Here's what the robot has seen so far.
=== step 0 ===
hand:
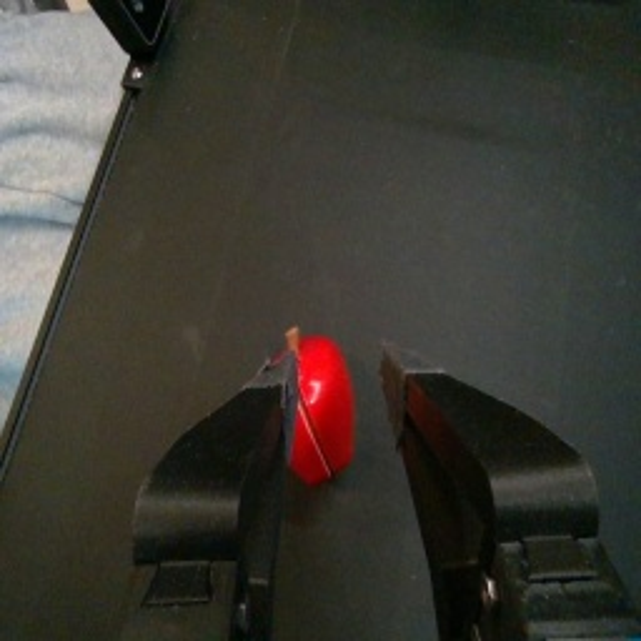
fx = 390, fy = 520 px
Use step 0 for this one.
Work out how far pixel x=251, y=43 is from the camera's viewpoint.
314mm
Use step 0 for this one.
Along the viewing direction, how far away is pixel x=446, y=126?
271mm
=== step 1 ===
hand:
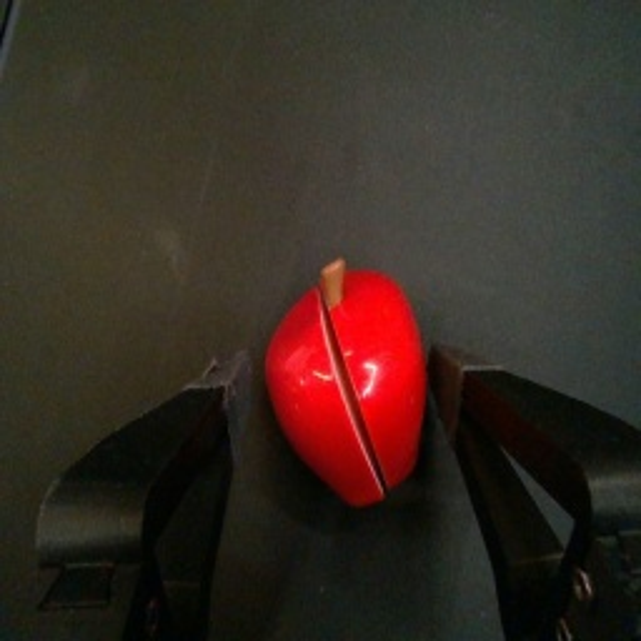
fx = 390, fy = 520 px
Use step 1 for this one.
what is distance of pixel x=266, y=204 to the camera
166mm
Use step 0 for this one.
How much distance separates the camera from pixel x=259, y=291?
259mm
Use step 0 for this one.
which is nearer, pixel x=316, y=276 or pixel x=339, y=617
pixel x=339, y=617
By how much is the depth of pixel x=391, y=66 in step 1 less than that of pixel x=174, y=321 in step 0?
96mm
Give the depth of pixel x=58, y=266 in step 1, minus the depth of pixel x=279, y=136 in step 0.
-114mm
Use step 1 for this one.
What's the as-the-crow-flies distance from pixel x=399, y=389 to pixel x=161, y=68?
151mm
